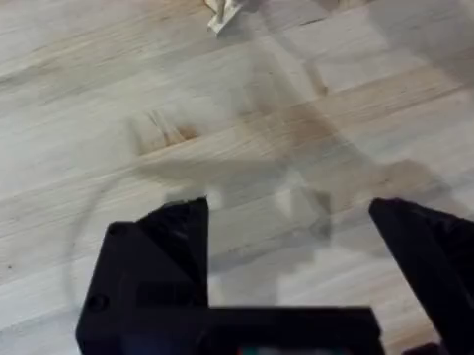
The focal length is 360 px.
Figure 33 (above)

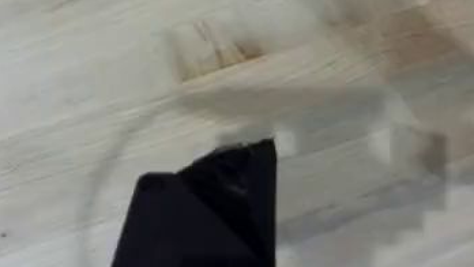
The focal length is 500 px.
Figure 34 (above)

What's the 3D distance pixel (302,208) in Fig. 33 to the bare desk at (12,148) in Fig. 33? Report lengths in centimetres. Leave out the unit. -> 34.3
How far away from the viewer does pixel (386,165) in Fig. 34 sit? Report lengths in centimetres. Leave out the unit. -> 41.6
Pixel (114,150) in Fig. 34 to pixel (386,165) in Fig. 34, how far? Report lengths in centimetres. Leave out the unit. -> 23.1
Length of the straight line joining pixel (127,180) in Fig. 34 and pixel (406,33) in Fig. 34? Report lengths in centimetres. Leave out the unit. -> 26.8
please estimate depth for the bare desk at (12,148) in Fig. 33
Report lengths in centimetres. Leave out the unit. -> 39.5
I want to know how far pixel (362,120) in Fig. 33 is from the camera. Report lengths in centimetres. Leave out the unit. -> 44.5
